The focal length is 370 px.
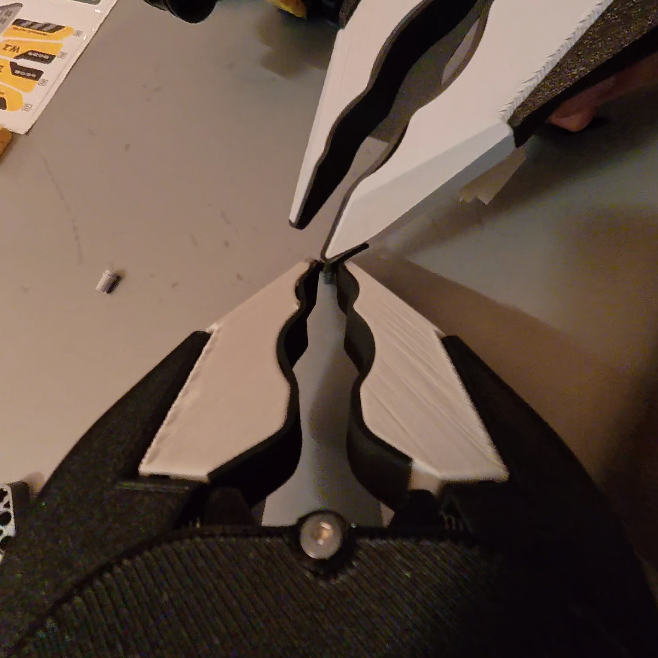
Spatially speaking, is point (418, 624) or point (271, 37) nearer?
point (418, 624)

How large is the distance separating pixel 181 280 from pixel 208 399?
0.105 meters

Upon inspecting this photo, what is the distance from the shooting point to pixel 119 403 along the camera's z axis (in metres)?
0.078

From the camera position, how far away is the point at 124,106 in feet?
0.628

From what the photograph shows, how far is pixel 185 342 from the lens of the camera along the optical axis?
9.4 centimetres

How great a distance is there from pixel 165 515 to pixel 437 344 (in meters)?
0.067

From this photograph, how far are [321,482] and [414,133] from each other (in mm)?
125

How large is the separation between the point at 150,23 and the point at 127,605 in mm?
279

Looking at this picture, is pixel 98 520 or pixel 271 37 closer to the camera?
pixel 98 520

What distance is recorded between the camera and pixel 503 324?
0.528 feet

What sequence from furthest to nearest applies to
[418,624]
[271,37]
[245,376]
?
1. [271,37]
2. [245,376]
3. [418,624]

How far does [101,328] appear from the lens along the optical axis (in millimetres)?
162

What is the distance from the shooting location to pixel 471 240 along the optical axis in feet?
0.559

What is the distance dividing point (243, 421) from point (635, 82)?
16.5 cm

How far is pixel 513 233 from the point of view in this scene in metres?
0.171

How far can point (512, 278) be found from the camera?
0.166m

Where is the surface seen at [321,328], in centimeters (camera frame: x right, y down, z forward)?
(-0.3, -0.1, 16.1)

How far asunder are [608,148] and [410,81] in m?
0.125

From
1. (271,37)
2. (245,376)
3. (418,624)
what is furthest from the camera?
(271,37)

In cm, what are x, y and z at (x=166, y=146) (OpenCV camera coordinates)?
(-8.4, -9.5, 18.5)

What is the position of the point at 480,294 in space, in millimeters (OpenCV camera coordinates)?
(67, -16, 164)

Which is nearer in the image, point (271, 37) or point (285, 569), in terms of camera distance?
point (285, 569)

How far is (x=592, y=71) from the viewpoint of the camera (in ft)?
0.260
